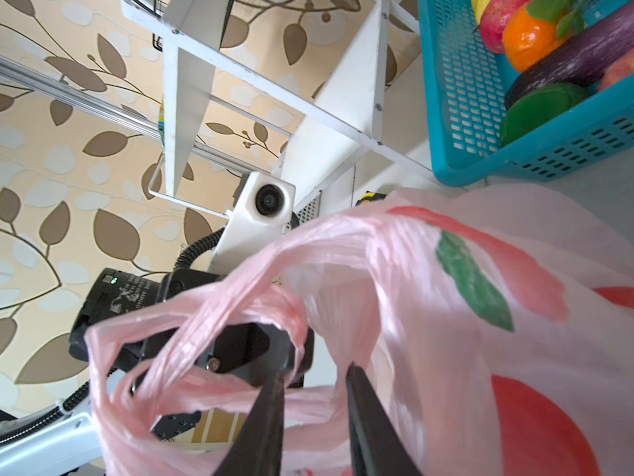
Query: From the hand camera, give the teal basket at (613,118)'s vertical offset from the gripper centerline. [metres] No need to be exact.
Result: Up: 0.07 m.
Query: From this vantage point, how far off is the orange fruit in metres? No need to be exact.
Result: 0.25 m.
Query: Question for the scene: gripper goes 0.04 m ahead in its facing direction — is the teal basket still beyond it? (yes/no)
Result: Yes.
